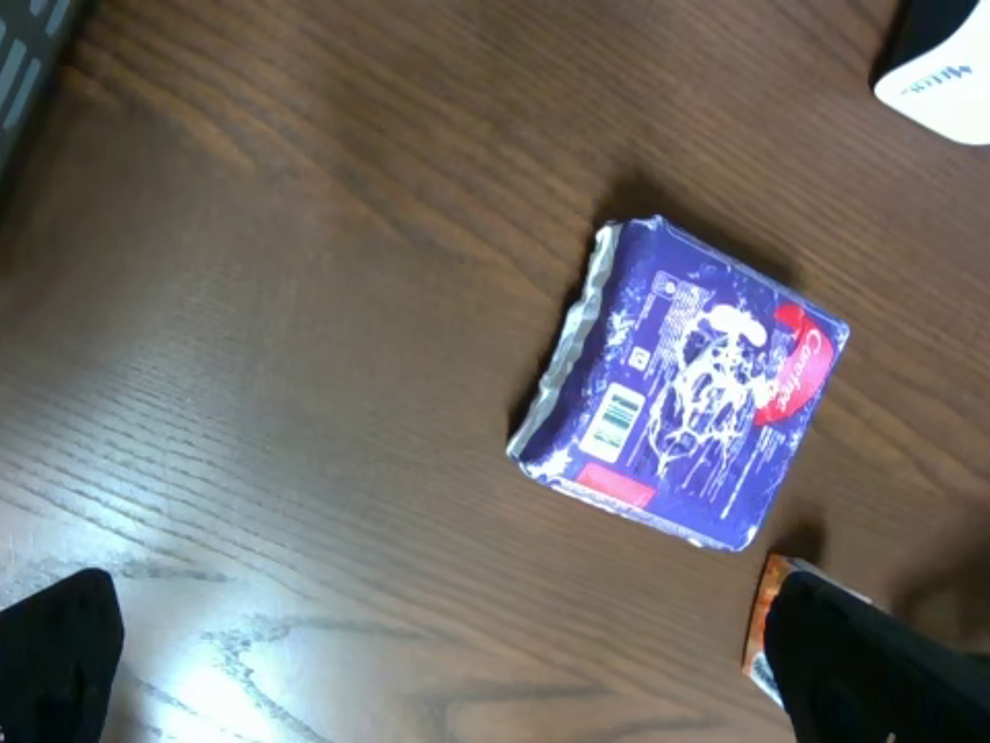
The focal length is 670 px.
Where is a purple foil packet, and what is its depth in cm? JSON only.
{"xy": [698, 351], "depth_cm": 30.0}
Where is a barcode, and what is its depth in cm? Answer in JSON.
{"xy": [611, 426], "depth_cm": 29.6}
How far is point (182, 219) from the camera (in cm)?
29.6
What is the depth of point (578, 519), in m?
0.361
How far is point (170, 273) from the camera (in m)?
0.297
